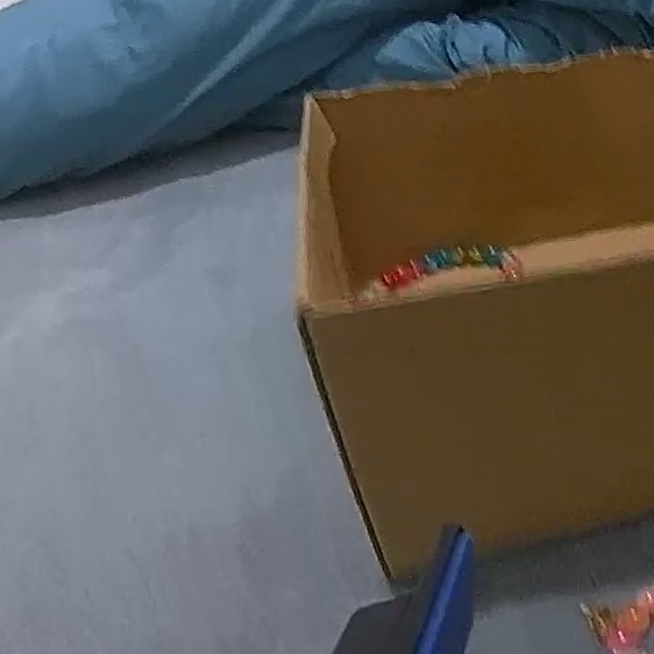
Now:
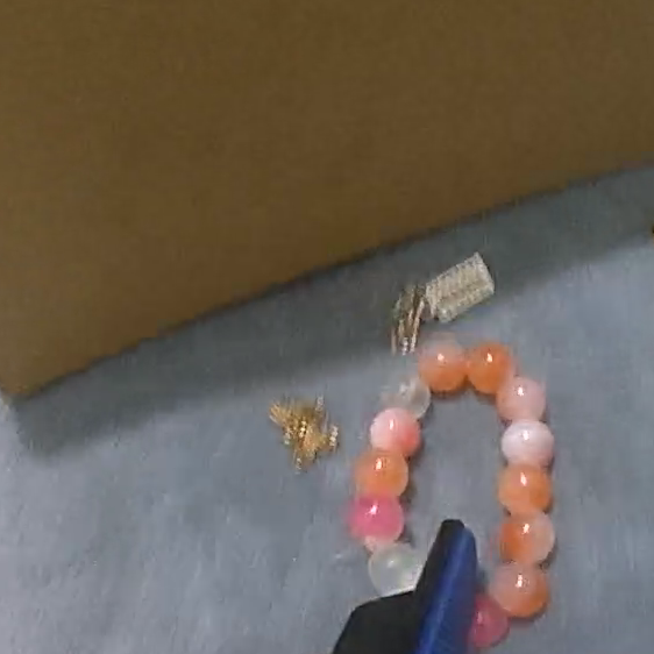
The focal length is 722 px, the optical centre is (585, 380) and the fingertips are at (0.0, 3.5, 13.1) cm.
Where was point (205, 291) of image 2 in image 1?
[537, 530]
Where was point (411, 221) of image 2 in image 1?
out of view
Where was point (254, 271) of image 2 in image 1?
[564, 518]
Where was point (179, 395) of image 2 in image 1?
[516, 592]
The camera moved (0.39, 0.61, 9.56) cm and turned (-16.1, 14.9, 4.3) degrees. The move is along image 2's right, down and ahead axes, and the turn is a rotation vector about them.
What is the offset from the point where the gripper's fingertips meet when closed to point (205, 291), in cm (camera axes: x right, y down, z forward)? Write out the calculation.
Same point in image 1: (537, 530)
Lens distortion: too large to triangulate
Depth by eye ≈ 13.8 cm
Right of the camera ≈ -8.1 cm
Down from the camera ≈ -1.9 cm
From the fingertips = (right, down, depth) − fingertips = (-8.1, -1.9, 13.8) − (0.0, 3.5, 13.1) = (-8.1, -5.4, 0.7) cm
Would the fingertips close on that exact spot? no
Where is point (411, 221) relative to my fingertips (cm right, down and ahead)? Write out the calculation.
Same point in image 1: out of view, so can't triangulate
Depth by eye ≈ 15.9 cm
Right of the camera ≈ -4.0 cm
Down from the camera ≈ -3.6 cm
From the fingertips = (right, down, depth) − fingertips = (-4.0, -3.6, 15.9) − (0.0, 3.5, 13.1) = (-4.0, -7.1, 2.8) cm
Would the fingertips close on that exact spot? no
